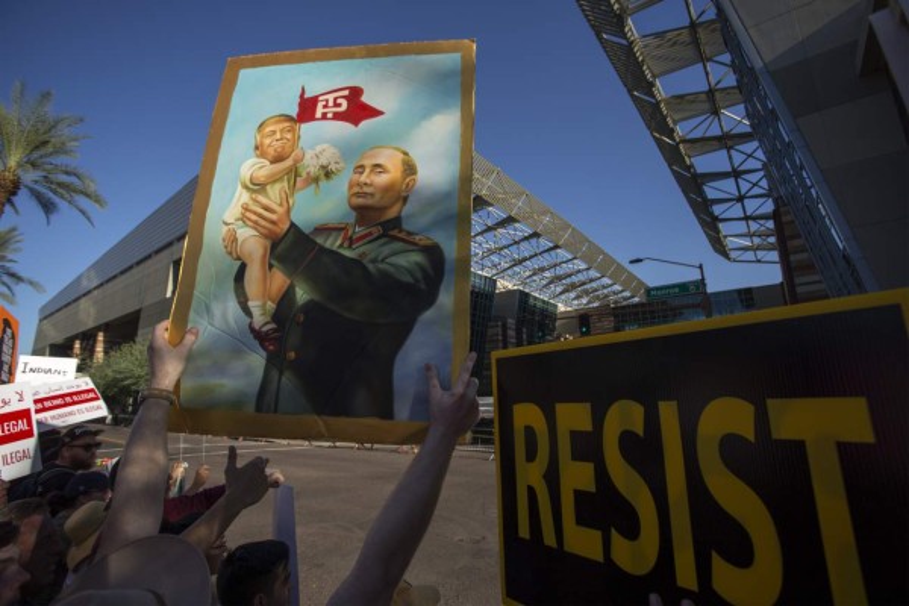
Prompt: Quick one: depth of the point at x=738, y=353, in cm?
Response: 82.3

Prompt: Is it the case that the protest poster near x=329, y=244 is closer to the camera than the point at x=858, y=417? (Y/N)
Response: N

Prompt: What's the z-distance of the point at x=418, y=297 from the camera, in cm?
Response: 117.4

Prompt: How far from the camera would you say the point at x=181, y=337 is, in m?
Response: 1.242

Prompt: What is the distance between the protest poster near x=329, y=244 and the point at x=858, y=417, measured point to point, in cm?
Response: 103.0

